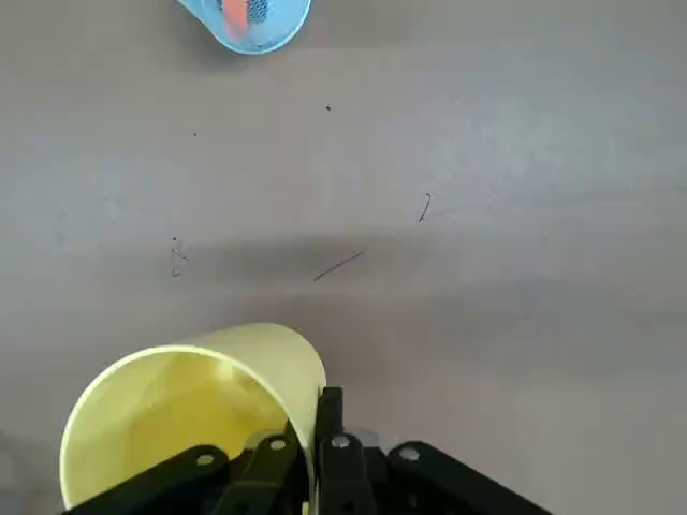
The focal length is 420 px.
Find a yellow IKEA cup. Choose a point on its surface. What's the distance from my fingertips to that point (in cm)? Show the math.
Where the fingertips would meet: at (322, 404), depth ≈ 15.6 cm
Yellow IKEA cup: at (216, 388), depth ≈ 18.4 cm
Ahead = object depth − fingertip depth = 18.4 − 15.6 = 2.8 cm
Right of the fingertips ≈ -4.9 cm
Down from the fingertips ≈ 0.3 cm
Straight-line distance = √(ahead² + right² + down²) = √(2.8² + (-4.9)² + 0.3²) = 5.7 cm
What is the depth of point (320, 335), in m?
0.316
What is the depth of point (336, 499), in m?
0.079
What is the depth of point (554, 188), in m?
0.274
